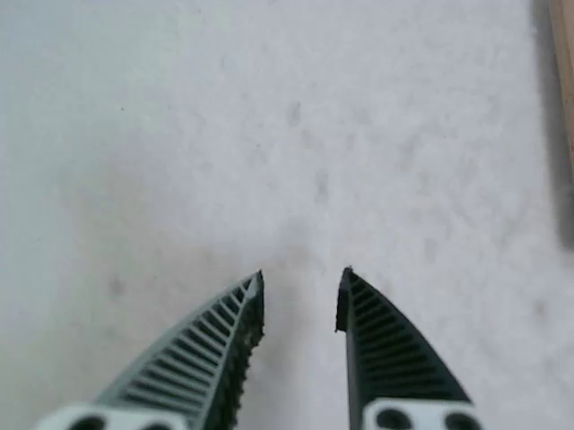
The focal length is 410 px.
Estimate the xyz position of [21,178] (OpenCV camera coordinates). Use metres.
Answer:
(-0.108, -0.013, 0.173)

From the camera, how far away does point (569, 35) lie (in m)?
0.144

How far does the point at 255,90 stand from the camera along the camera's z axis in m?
0.166

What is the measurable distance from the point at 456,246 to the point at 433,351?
0.055 meters

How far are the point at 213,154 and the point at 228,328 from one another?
0.260 feet

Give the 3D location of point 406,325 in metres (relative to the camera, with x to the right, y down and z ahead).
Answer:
(0.033, 0.030, 0.105)

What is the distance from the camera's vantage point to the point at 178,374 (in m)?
0.091

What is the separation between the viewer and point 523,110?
0.148m

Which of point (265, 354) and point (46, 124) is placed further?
point (46, 124)

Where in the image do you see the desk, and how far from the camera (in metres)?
(270,134), 0.161 metres

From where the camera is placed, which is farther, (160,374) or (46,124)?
(46,124)

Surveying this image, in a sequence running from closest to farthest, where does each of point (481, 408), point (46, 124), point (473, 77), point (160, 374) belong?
point (160, 374) < point (481, 408) < point (473, 77) < point (46, 124)

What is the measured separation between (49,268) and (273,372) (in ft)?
0.319

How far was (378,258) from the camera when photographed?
14.4cm

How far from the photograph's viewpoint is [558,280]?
0.134 meters

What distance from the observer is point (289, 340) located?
0.467 feet

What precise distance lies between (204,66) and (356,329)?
0.124m

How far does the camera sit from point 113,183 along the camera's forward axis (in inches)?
6.55
